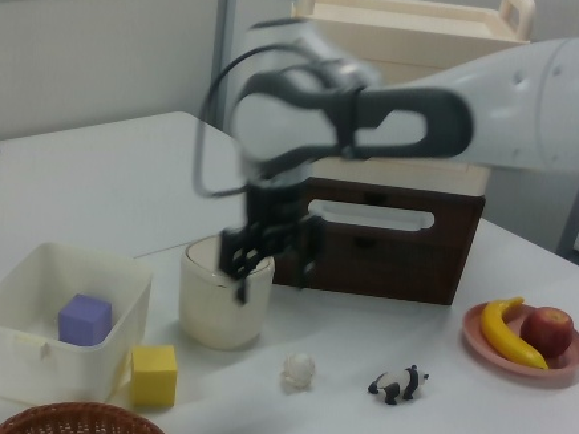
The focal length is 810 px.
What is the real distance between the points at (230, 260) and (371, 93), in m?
0.326
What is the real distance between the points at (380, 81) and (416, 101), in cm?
17.1
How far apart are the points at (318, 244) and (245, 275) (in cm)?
11.1
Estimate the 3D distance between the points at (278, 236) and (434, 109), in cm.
35.7
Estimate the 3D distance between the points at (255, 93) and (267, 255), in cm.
27.0
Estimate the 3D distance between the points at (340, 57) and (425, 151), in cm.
20.5
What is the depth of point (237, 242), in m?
0.989
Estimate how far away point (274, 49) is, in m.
0.877
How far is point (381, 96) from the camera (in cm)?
71.3
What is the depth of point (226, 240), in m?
1.000
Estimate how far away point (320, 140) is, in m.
0.766
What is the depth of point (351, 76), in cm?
83.3
